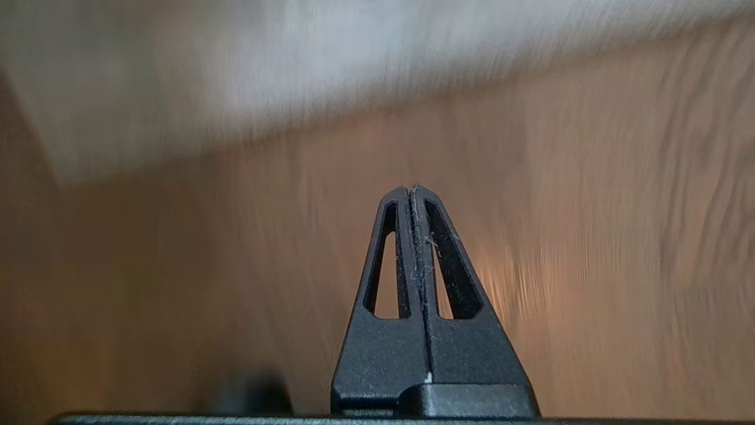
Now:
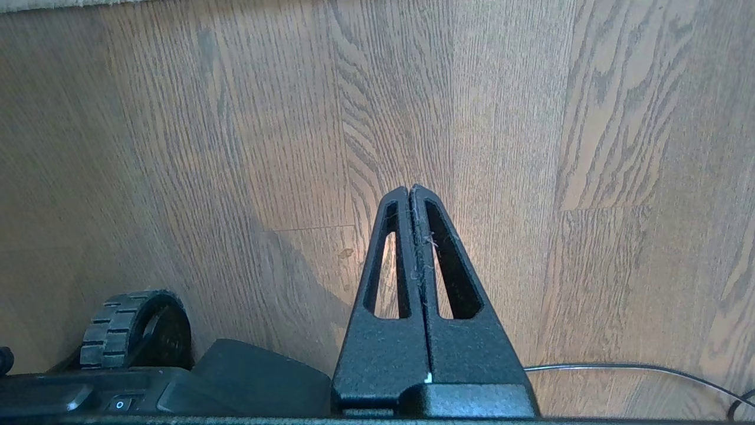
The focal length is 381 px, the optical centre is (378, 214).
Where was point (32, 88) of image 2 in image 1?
[165, 210]
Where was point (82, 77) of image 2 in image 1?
[200, 197]
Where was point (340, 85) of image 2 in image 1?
[415, 180]
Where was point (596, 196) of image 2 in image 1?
[714, 263]
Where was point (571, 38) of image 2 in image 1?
[654, 105]
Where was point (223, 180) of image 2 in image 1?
[316, 272]
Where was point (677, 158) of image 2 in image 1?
out of view
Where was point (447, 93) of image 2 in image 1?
[523, 175]
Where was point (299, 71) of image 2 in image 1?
[376, 172]
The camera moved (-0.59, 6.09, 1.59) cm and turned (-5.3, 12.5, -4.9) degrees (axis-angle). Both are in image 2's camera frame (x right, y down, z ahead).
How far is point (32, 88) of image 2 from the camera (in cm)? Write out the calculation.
Same point in image 1: (165, 210)
Lens distortion: small
With the camera's turn undone = (165, 210) rotated by (5.3, -12.5, 4.9) degrees = (39, 145)
Parallax in y = 145 - 88 = 57 px
Pixels from centre = 145 - 214 = -69 px
Depth = (focal length · move down - pixels from centre · move ahead) / parallax = (381 · 6.09 - (-69) · 1.59) / 57 = (2320.29 - (-109.71)) / 57 = 2430 / 57 = 42.6 cm
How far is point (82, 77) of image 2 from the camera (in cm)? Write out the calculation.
Same point in image 1: (200, 197)
Lens distortion: small
With the camera's turn undone = (200, 197) rotated by (5.3, -12.5, 4.9) degrees = (87, 135)
Parallax in y = 135 - 77 = 58 px
Pixels from centre = 135 - 214 = -79 px
Depth = (focal length · move down - pixels from centre · move ahead) / parallax = (381 · 6.09 - (-79) · 1.59) / 58 = (2320.29 - (-125.61)) / 58 = 2445.9 / 58 = 42.2 cm
